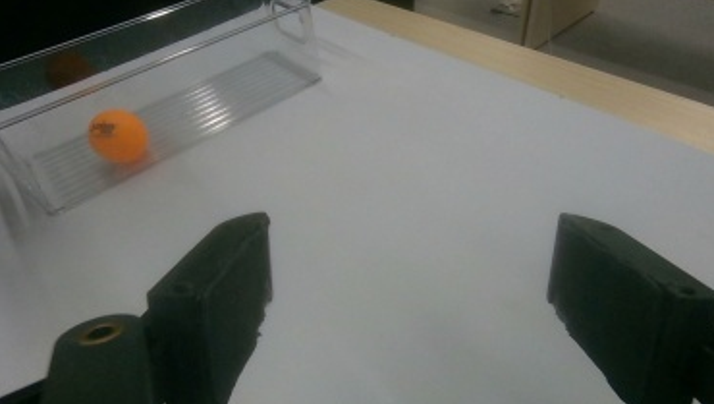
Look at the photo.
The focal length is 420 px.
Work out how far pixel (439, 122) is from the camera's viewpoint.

Looks like 13.5 inches.

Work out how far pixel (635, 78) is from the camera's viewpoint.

Looks like 59.6 inches.

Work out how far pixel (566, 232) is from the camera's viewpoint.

Looks like 3.5 inches.

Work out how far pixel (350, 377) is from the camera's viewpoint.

Looks like 8.0 inches.

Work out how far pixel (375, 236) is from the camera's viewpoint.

Looks like 10.5 inches.

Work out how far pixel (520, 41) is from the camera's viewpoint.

Looks like 67.6 inches.

